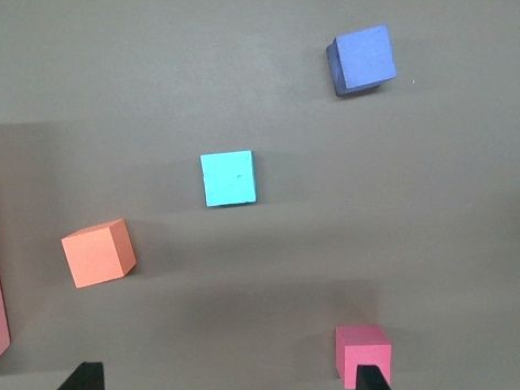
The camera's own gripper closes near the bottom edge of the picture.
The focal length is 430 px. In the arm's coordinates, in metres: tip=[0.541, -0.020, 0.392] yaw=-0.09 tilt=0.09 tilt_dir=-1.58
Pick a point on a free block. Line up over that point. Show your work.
Free block: pixel (361, 345)
Spot straight below the gripper: (248, 205)
Gap right in the image ≈ 0.138 m
Gap up in the image ≈ -0.170 m
Image right, in the arm's axes = (cos(yaw), sin(yaw)) = (cos(-0.09), sin(-0.09)) = (0.996, -0.090)
Image up, in the arm's axes = (-sin(yaw), cos(yaw)) = (0.090, 0.996)
Move = gap right × image right + gap up × image up = 0.138 × (0.996, -0.090) + (-0.170) × (0.090, 0.996) = (0.122, -0.182) m
New position = tip + move = (0.541, -0.020) + (0.122, -0.182) = (0.663, -0.202) m
Distance to move = √(0.122² + (-0.182)²) = 0.219 m
Lined up before the move (within 0.02 m)? 0.219 ≥ 0.02, so no
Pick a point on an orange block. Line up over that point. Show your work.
Orange block: pixel (99, 255)
Spot straight below the gripper: (248, 205)
Gap right in the image ≈ -0.176 m
Gap up in the image ≈ -0.044 m
Image right, in the arm's axes = (cos(yaw), sin(yaw)) = (cos(-0.09), sin(-0.09)) = (0.996, -0.090)
Image up, in the arm's axes = (-sin(yaw), cos(yaw)) = (0.090, 0.996)
Move = gap right × image right + gap up × image up = -0.176 × (0.996, -0.090) + (-0.044) × (0.090, 0.996) = (-0.179, -0.028) m
New position = tip + move = (0.541, -0.020) + (-0.179, -0.028) = (0.362, -0.048) m
Distance to move = √((-0.179)² + (-0.028)²) = 0.181 m
Lined up before the move (within 0.02 m)? 0.181 ≥ 0.02, so no
